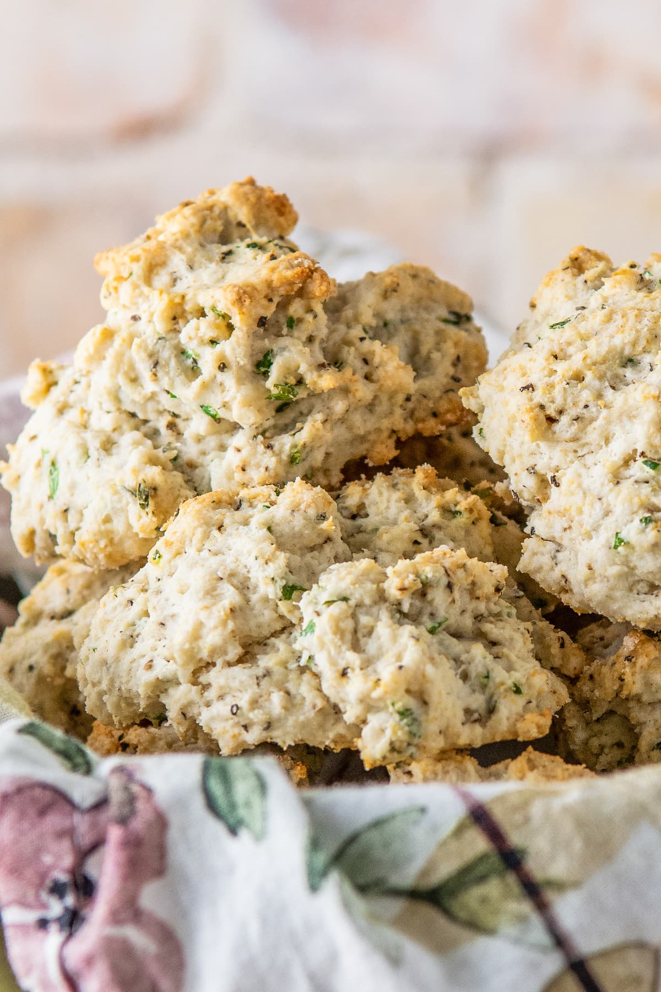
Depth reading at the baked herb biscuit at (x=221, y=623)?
9.4in
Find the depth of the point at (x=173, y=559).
9.9in
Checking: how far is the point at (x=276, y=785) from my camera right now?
8.1in
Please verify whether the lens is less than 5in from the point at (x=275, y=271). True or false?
false
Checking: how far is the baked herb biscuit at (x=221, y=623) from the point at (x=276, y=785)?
1.5in
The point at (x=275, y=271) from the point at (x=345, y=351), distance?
0.7in
